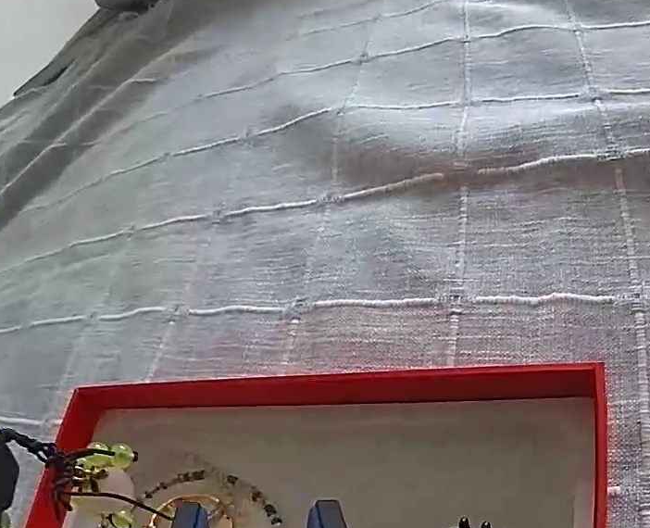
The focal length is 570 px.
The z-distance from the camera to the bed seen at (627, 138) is 8.8 in.
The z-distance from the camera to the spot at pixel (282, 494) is 6.0 in.
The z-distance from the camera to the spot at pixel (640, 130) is 8.8 in.
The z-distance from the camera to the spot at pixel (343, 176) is 11.9 in.
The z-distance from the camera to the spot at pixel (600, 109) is 9.5 in.
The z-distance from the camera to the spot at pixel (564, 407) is 5.1 in.
